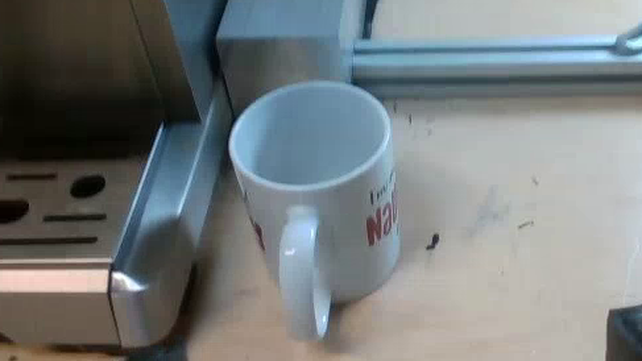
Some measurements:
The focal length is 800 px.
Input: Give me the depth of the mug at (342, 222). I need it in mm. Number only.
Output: 394
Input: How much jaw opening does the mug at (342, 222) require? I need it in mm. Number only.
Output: 77
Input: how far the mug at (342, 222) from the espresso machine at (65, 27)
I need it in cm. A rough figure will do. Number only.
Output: 19
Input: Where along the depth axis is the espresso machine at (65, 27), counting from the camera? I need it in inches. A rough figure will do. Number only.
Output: 17
